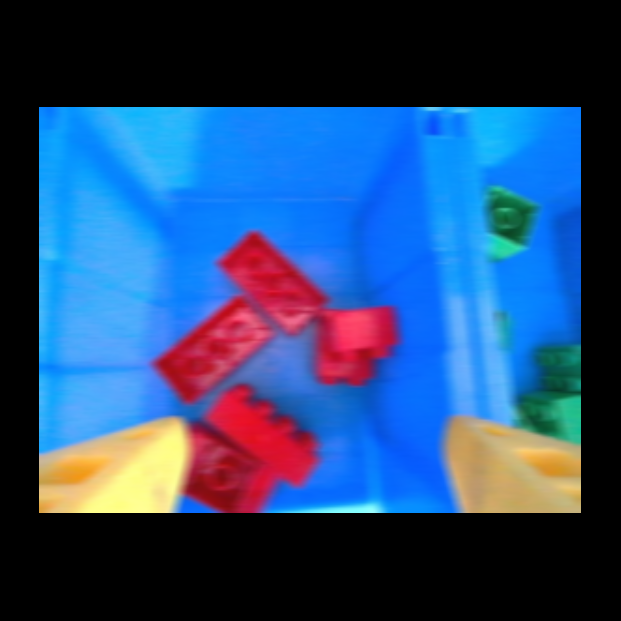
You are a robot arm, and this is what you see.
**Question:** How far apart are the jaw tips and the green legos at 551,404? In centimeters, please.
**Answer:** approx. 18.0 centimetres

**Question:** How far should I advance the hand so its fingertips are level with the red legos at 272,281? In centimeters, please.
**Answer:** approx. 12.4 centimetres

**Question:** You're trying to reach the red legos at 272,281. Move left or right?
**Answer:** left

